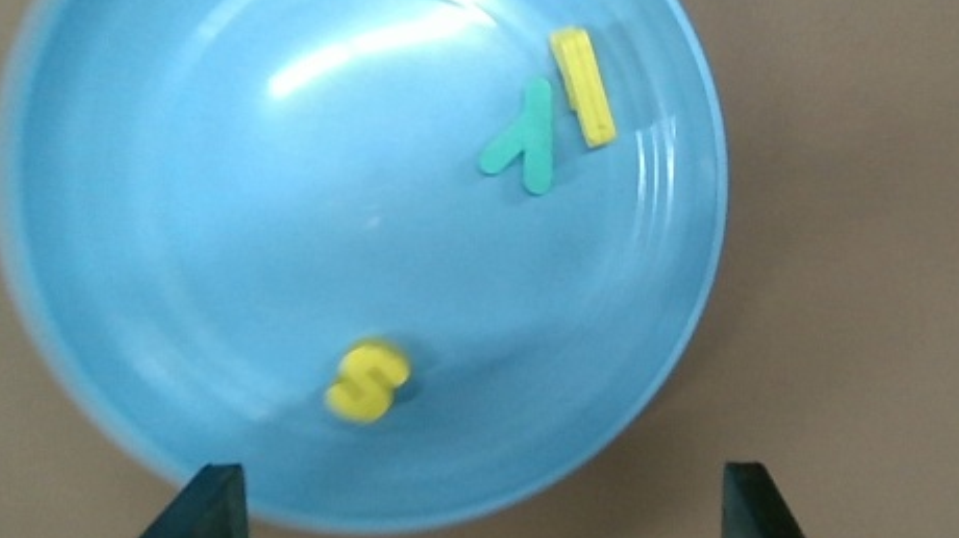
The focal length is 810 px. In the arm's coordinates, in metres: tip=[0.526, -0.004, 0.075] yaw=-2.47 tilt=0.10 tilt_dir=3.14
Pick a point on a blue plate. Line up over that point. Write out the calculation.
Blue plate: at (265, 74)
Going straight down, the gripper lands at: (482, 340)
Error right in the image ≈ -0.060 m
Error up in the image ≈ 0.082 m
Image right, in the arm's axes = (cos(yaw), sin(yaw)) = (cos(-2.47), sin(-2.47)) = (-0.783, -0.622)
Image up, in the arm's axes = (-sin(yaw), cos(yaw)) = (0.622, -0.783)
Move = error right × image right + error up × image up = -0.060 × (-0.783, -0.622) + 0.082 × (0.622, -0.783) = (0.098, -0.027) m
Target = tip + move = (0.526, -0.004) + (0.098, -0.027) = (0.624, -0.031) m
Distance to move = √(0.098² + (-0.027)²) = 0.102 m
Lined up before moving (within 0.02 m)? 0.102 ≥ 0.02, so no
